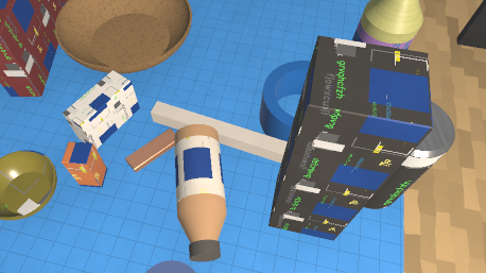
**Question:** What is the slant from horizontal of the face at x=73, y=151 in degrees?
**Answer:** ~0 deg

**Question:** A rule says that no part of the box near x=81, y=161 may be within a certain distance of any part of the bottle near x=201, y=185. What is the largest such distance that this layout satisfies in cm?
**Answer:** ~8.1 cm

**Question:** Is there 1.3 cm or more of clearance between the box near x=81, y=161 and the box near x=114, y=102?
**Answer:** Yes

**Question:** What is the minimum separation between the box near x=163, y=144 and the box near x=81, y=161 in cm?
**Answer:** ~2.3 cm

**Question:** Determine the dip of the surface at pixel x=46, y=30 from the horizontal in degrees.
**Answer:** ~90 deg

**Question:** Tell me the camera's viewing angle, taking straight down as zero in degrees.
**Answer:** ~33 deg

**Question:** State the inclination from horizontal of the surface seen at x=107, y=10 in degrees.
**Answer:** ~37 deg

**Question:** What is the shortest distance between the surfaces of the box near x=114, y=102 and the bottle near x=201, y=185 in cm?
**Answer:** ~7.8 cm

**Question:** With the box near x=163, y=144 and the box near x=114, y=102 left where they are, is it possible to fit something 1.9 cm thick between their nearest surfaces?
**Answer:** Yes

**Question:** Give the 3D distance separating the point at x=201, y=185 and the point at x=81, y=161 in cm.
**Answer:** ~12.3 cm

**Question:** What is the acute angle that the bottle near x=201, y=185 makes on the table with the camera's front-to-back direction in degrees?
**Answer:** ~11 deg

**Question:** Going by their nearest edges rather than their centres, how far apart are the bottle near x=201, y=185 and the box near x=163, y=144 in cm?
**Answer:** ~0.8 cm

